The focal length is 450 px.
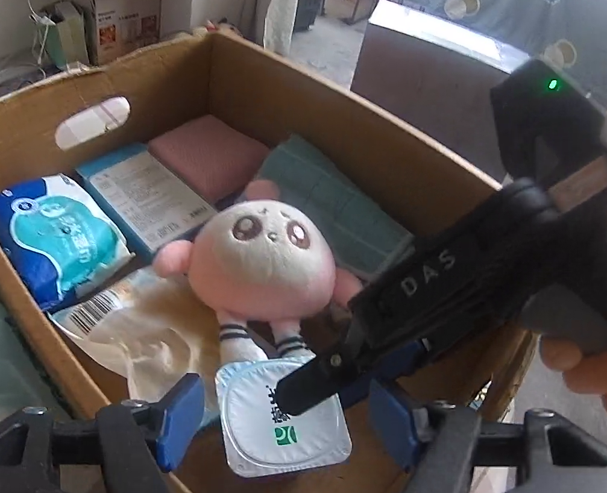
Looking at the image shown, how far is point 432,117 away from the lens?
1.241 meters

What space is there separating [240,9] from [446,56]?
87.7 cm

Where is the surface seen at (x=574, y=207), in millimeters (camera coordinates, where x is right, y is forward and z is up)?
(97, 140, 16)

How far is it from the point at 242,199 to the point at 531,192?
0.776 ft

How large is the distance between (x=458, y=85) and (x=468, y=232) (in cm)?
115.3

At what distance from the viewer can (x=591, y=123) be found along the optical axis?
0.151 metres

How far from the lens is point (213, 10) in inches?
58.88

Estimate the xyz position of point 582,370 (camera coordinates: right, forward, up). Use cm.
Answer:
(12.4, 16.6, -5.2)

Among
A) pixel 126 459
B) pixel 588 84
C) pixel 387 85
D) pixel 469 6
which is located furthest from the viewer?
pixel 469 6

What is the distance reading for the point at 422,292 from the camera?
15.0cm

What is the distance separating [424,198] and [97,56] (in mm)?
1593

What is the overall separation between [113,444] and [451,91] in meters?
1.273

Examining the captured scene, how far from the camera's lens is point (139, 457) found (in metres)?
0.072

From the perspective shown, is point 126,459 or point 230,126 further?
point 230,126

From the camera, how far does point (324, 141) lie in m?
0.385

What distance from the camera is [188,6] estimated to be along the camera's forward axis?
1.432 m

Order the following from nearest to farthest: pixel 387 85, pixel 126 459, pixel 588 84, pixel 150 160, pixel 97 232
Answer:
pixel 126 459
pixel 97 232
pixel 150 160
pixel 387 85
pixel 588 84

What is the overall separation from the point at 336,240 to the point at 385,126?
3.84 inches

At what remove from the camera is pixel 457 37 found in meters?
1.154

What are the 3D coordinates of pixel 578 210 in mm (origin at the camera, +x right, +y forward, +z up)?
(99, 140, 15)

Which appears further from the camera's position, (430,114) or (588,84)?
(588,84)

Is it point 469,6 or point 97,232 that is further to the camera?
point 469,6

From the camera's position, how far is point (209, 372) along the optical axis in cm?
24.8
